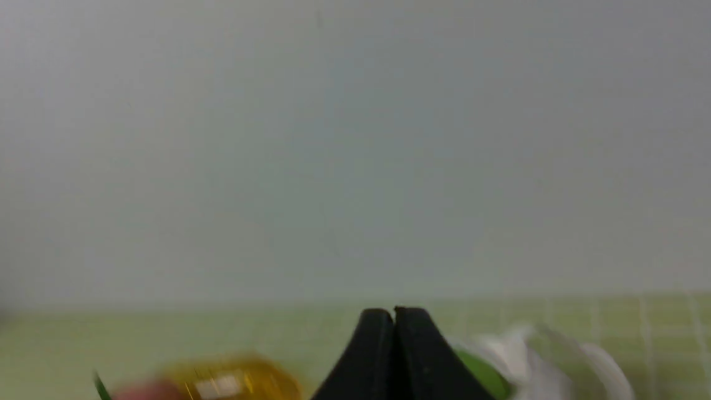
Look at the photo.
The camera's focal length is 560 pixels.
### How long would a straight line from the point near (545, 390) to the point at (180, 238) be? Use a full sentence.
The point near (545, 390) and the point at (180, 238) sit about 472 mm from each other.

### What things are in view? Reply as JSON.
["pale grey wall", "greenish surface with grid lines", "black gripper", "orange-yellow object", "reddish object", "green object", "white object"]

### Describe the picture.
A blurry view shows a black gripper in front of several colourful objects on a greenish surface with grid lines, with a plain pale grey wall behind.

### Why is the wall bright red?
The wall isn't red; it's a pale grey.

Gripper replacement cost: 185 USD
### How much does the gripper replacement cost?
185 USD

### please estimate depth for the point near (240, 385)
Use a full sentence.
The point near (240, 385) has a depth from the camera of 540 mm.

